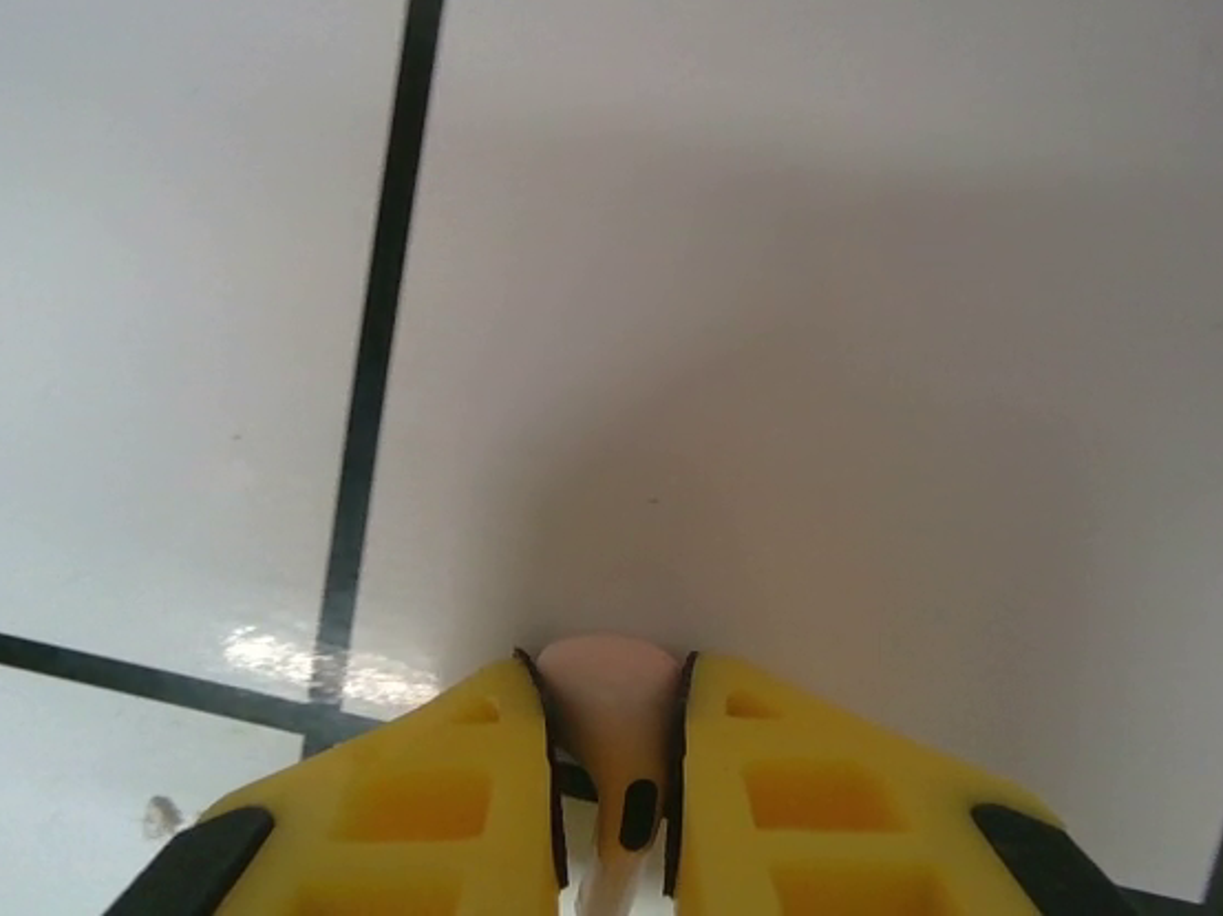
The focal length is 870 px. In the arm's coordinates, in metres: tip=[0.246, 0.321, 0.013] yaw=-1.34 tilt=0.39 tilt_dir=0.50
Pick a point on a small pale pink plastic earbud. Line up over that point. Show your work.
Small pale pink plastic earbud: at (601, 718)
Where the gripper would land: (616, 717)
Gap right in the image ≈ -0.001 m
Gap up in the image ≈ 0.000 m
Image right, in the arm's axes = (cos(yaw), sin(yaw)) = (cos(-1.34), sin(-1.34)) = (0.229, -0.973)
Image up, in the arm's axes = (-sin(yaw), cos(yaw)) = (0.973, 0.229)
Move = gap right · image right + gap up · image up = -0.001 · (0.229, -0.973) + 0.000 · (0.973, 0.229) = (0.000, 0.001) m
Goal = tip + move = (0.246, 0.321) + (0.000, 0.001) = (0.246, 0.322) m
Length of the move = √(0.000² + 0.001²) = 0.001 m
Lined up before moving (within 0.02 m)? 0.001 < 0.02, so yes
